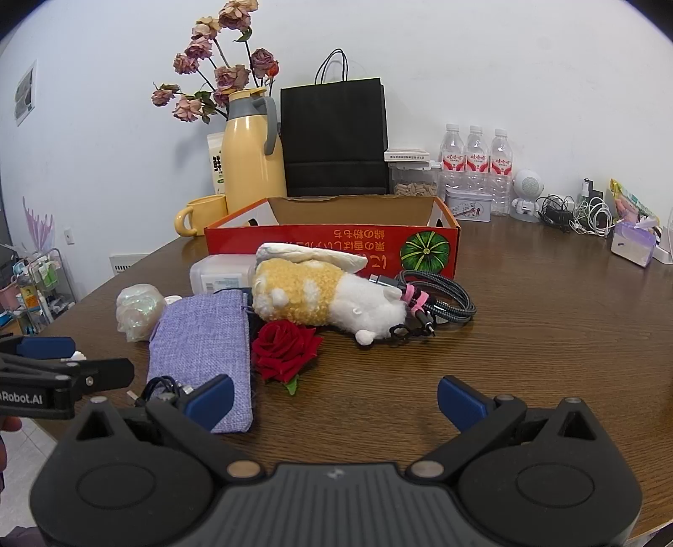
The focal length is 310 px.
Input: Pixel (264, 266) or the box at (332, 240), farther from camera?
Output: box at (332, 240)
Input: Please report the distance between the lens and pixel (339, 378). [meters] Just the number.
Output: 0.243
